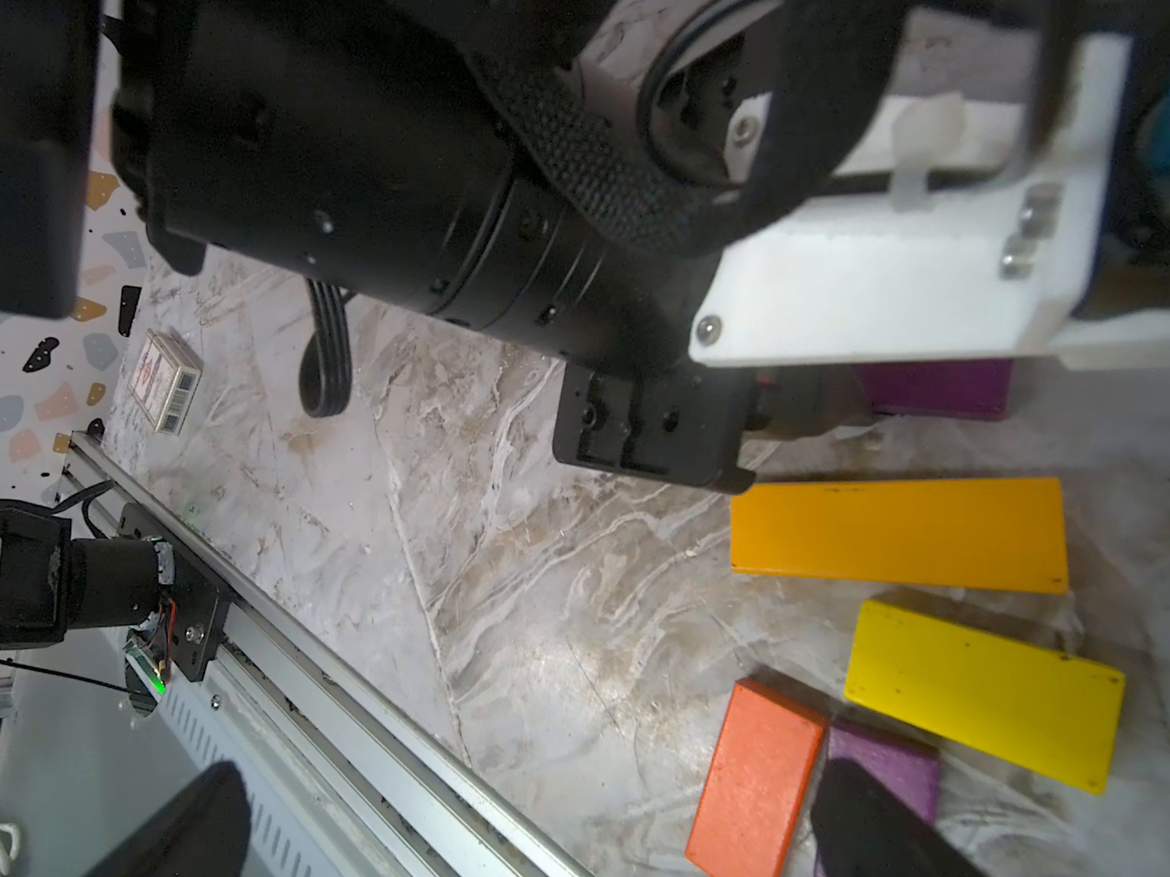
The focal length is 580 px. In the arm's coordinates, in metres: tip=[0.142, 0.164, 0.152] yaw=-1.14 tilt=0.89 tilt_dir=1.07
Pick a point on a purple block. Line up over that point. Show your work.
Purple block: pixel (902, 763)
Going straight down, the gripper lands at: (771, 689)
Offset right in the image ~ 0.036 m
Offset up in the image ~ -0.017 m
Image right, in the arm's axes = (cos(yaw), sin(yaw)) = (cos(-1.14), sin(-1.14)) = (0.418, -0.909)
Image up, in the arm's axes = (-sin(yaw), cos(yaw)) = (0.909, 0.418)
Move = offset right * image right + offset up * image up = 0.036 * (0.418, -0.909) + (-0.017) * (0.909, 0.418) = (0.000, -0.040) m
Goal = tip + move = (0.142, 0.164) + (0.000, -0.040) = (0.142, 0.124) m
Length of the move = sqrt(0.000**2 + (-0.040)**2) = 0.040 m
Lined up before the move (within 0.02 m)? 0.040 >= 0.02, so no
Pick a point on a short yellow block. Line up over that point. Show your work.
Short yellow block: pixel (1024, 702)
Going straight down, the gripper lands at: (771, 689)
Offset right in the image ~ 0.067 m
Offset up in the image ~ 0.003 m
Image right, in the arm's axes = (cos(yaw), sin(yaw)) = (cos(-1.14), sin(-1.14)) = (0.418, -0.909)
Image up, in the arm's axes = (-sin(yaw), cos(yaw)) = (0.909, 0.418)
Move = offset right * image right + offset up * image up = 0.067 * (0.418, -0.909) + 0.003 * (0.909, 0.418) = (0.031, -0.060) m
Goal = tip + move = (0.142, 0.164) + (0.031, -0.060) = (0.173, 0.104) m
Length of the move = sqrt(0.031**2 + (-0.060)**2) = 0.068 m
Lined up before the move (within 0.02 m)? 0.068 >= 0.02, so no
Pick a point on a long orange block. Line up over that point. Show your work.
Long orange block: pixel (769, 731)
Going straight down, the gripper lands at: (771, 689)
Offset right in the image ~ -0.001 m
Offset up in the image ~ -0.012 m
Image right, in the arm's axes = (cos(yaw), sin(yaw)) = (cos(-1.14), sin(-1.14)) = (0.418, -0.909)
Image up, in the arm's axes = (-sin(yaw), cos(yaw)) = (0.909, 0.418)
Move = offset right * image right + offset up * image up = -0.001 * (0.418, -0.909) + (-0.012) * (0.909, 0.418) = (-0.011, -0.004) m
Goal = tip + move = (0.142, 0.164) + (-0.011, -0.004) = (0.131, 0.160) m
Length of the move = sqrt((-0.011)**2 + (-0.004)**2) = 0.012 m
Lined up before the move (within 0.02 m)? 0.012 < 0.02, so yes
